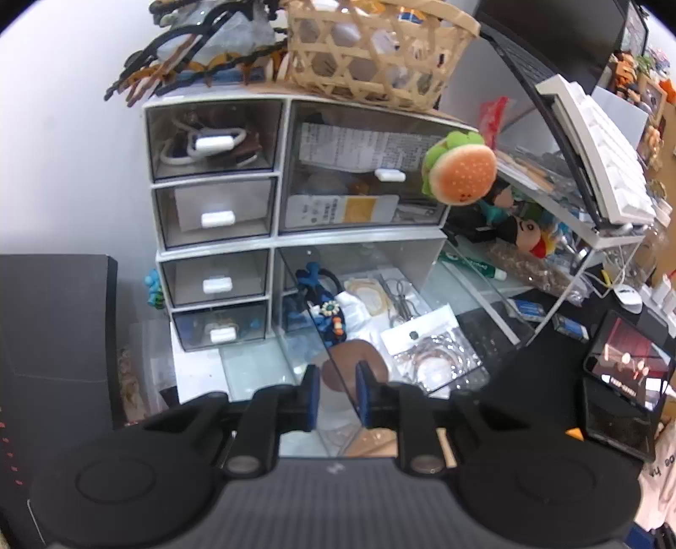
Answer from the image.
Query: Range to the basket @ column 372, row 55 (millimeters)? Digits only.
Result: 112
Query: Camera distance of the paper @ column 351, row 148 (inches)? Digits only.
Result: 6.7
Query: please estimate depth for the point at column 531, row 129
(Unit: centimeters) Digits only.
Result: 38.9
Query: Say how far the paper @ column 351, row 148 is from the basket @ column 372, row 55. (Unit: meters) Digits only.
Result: 0.064
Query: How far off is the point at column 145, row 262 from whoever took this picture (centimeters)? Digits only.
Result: 30.6
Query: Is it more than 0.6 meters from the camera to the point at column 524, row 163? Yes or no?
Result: no
